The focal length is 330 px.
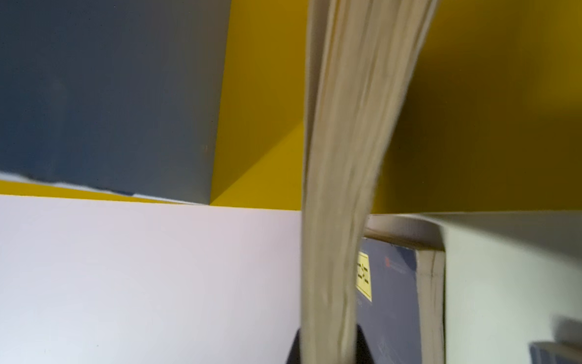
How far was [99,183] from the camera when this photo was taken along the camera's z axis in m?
0.099

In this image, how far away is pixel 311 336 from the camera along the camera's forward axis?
0.070m

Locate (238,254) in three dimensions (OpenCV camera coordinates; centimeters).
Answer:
(-8.6, 11.3, 59.1)

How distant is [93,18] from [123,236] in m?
0.568

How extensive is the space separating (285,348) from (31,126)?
0.595m

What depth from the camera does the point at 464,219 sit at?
0.130 meters

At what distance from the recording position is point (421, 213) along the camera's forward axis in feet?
0.556

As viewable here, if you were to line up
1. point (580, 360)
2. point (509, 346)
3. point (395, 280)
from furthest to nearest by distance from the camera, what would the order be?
point (395, 280), point (509, 346), point (580, 360)

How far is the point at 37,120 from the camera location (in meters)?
0.073

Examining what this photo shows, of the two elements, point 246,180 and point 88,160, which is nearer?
point 88,160

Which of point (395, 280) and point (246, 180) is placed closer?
point (395, 280)

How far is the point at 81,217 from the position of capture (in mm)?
594

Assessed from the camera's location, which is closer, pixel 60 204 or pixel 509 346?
pixel 509 346

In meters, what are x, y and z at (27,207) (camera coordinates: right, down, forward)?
(-0.427, 0.035, 0.594)

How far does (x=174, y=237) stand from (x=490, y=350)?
1.796 feet

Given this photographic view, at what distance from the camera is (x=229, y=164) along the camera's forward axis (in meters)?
0.274

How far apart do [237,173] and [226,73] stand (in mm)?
78

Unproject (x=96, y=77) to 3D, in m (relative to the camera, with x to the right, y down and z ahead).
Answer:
(-0.051, -0.026, 0.091)

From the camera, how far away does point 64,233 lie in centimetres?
59.6

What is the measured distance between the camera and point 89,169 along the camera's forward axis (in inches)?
3.67

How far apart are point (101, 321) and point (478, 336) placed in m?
0.635

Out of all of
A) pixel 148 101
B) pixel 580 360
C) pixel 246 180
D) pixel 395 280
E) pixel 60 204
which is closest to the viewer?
pixel 580 360

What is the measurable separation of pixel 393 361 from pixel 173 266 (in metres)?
0.467
